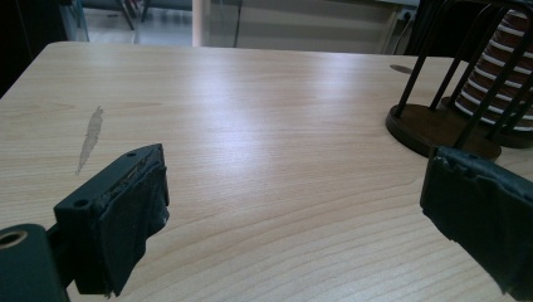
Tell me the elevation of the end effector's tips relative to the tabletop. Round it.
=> 6 centimeters
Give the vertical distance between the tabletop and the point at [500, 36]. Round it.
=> 10 centimeters
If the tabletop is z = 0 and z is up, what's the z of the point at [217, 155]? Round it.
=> 0 centimeters
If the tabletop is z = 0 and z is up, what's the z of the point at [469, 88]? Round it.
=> 4 centimeters
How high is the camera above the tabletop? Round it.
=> 13 centimeters
